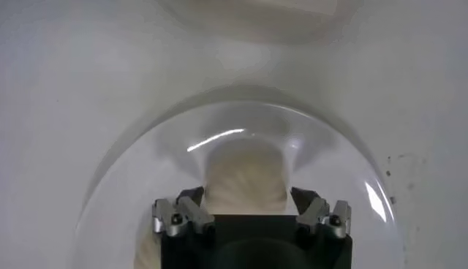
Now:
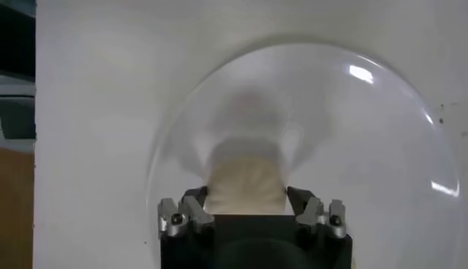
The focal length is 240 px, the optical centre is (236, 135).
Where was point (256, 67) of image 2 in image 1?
[192, 126]
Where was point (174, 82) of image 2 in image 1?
[109, 136]
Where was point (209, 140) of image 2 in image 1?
[144, 200]
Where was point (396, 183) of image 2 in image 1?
hidden
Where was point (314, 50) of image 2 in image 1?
[253, 108]
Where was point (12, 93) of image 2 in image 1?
out of view
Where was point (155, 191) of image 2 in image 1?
[84, 255]
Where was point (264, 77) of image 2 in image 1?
[201, 135]
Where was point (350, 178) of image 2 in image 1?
hidden
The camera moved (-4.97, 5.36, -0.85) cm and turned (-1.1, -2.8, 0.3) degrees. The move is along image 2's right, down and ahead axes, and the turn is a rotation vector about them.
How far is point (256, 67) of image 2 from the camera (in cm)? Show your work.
Same point in image 1: (192, 126)
Lens distortion: small
Without the rotation = (192, 126) rotated by (1.1, 2.8, -0.3) degrees = (204, 122)
Parallax in y = 122 - 67 = 55 px
Pixels from centre = 122 - 135 = -13 px
Depth = (focal length * move down - pixels from centre * move ahead) / parallax = (240 * 5.36 - (-13) * (-0.85)) / 55 = (1286.4 - 11.05) / 55 = 1275.35 / 55 = 23.2 cm
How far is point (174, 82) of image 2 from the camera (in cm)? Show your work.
Same point in image 1: (109, 136)
Lens distortion: small
Without the rotation = (109, 136) rotated by (1.1, 2.8, -0.3) degrees = (124, 132)
Parallax in x = 124 - 174 = -50 px
Pixels from centre = 124 - 236 = -112 px
Depth = (focal length * move right - pixels from centre * move ahead) / parallax = (240 * (-4.97) - (-112) * (-0.85)) / (-50) = (-1192.8 - 95.2) / (-50) = -1288 / (-50) = 25.8 cm
